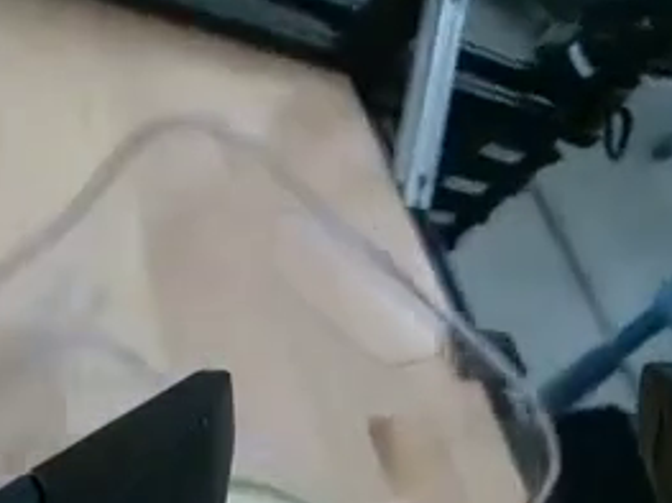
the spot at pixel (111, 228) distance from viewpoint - 35 centimeters
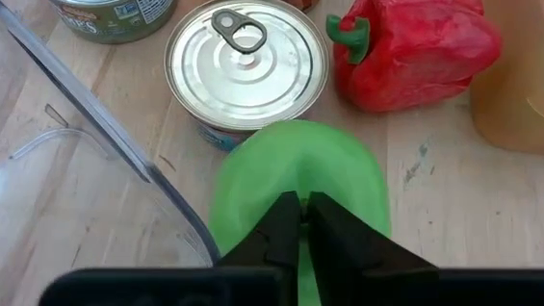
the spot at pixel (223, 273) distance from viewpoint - 4 centimeters
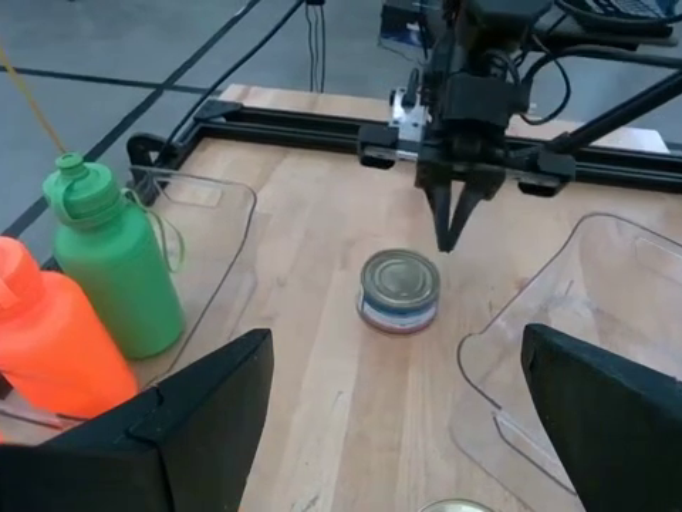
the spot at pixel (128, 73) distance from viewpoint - 266 centimeters
